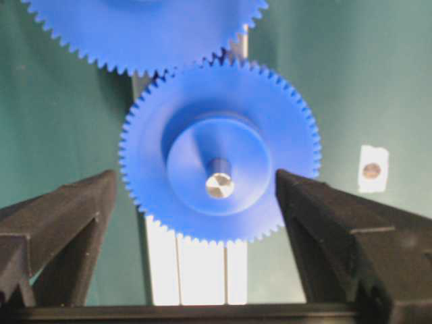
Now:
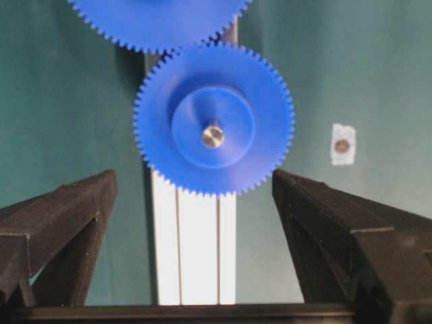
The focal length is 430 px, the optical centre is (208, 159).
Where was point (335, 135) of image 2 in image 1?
[364, 158]
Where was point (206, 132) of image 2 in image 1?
[210, 180]
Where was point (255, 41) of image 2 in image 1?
[268, 51]
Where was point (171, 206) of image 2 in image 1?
[170, 250]
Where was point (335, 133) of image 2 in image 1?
[363, 156]
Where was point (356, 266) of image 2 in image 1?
on the gripper
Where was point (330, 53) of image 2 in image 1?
[360, 63]
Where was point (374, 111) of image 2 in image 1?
[412, 130]
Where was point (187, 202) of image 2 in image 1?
[189, 245]
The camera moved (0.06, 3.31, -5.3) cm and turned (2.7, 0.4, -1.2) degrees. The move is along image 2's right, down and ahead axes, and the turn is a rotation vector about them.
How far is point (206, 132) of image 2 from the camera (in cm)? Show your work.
Same point in image 1: (210, 180)
Lens distortion: small
Without the rotation = (210, 180) rotated by (-2.7, -0.4, 1.2) degrees = (206, 200)
Disparity in y = 200 - 132 = 68 px
Pixels from centre = 200 - 159 = 41 px
Depth = (focal length * move down - pixels from centre * move ahead) / disparity = (430 * 3.31 - 41 * (-5.3)) / 68 = (1423.3 - (-217.3)) / 68 = 1640.6 / 68 = 24.1 cm
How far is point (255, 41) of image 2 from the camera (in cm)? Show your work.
Same point in image 1: (268, 51)
Lens distortion: small
Without the rotation = (268, 51) rotated by (-2.7, -0.4, 1.2) degrees = (266, 74)
Disparity in y = 74 - 41 = 33 px
Pixels from centre = 74 - 159 = -85 px
Depth = (focal length * move down - pixels from centre * move ahead) / disparity = (430 * 3.31 - (-85) * (-5.3)) / 33 = (1423.3 - 450.5) / 33 = 972.8 / 33 = 29.5 cm
